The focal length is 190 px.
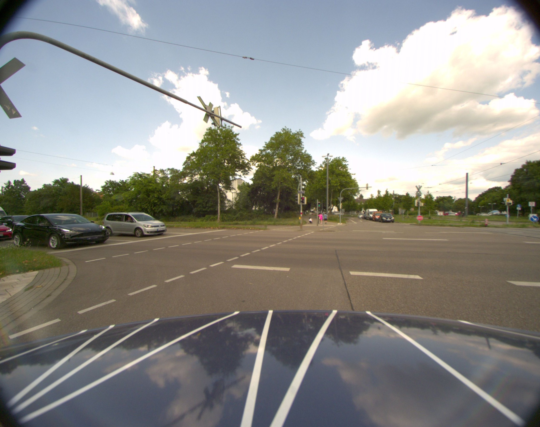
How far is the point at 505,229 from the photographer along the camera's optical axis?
1729 cm

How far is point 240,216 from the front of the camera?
32.5 m

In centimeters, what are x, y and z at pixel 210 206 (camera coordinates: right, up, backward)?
(-1023, 153, -3190)

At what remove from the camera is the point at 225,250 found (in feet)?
27.5

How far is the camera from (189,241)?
1103cm

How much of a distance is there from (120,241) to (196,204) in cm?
2123

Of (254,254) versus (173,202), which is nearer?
(254,254)

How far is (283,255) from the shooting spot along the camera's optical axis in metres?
7.26

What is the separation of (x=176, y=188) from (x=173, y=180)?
9.84 ft

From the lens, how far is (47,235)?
8.54 metres

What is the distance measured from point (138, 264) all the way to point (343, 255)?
7.18m

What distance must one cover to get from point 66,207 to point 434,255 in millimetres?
69082

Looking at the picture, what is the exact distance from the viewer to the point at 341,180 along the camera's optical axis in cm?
3757

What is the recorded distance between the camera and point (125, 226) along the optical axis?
1228 centimetres

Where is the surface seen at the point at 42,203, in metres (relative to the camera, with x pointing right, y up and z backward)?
(-59.12, 3.05, -49.09)

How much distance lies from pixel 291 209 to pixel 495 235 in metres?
31.4

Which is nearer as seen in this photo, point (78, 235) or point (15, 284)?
point (15, 284)

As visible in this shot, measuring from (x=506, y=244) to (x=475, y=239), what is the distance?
196 centimetres

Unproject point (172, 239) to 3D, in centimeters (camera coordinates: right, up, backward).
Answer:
(-618, -149, -1194)

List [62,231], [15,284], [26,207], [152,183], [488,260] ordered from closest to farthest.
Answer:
[15,284], [488,260], [62,231], [152,183], [26,207]

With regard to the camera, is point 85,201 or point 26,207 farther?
point 26,207

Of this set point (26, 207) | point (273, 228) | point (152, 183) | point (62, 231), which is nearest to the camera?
point (62, 231)

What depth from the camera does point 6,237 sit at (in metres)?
11.6
